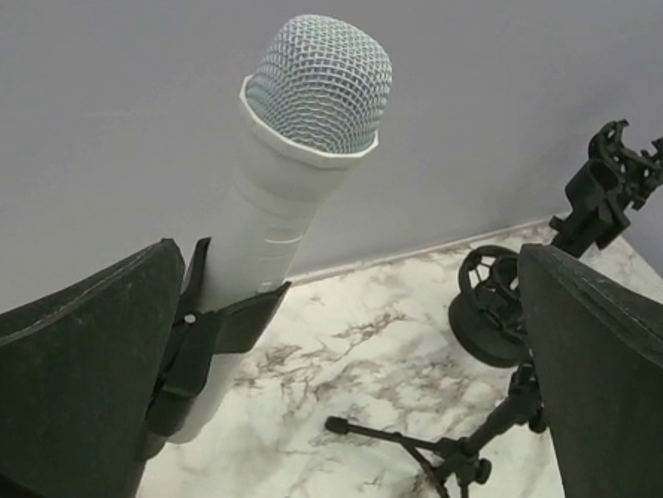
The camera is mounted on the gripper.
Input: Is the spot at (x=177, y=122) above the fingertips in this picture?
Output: Yes.
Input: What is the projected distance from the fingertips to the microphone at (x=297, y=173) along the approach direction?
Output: 0.044 m.
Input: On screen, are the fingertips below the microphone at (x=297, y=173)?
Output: Yes.
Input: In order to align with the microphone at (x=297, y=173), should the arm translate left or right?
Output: Left.
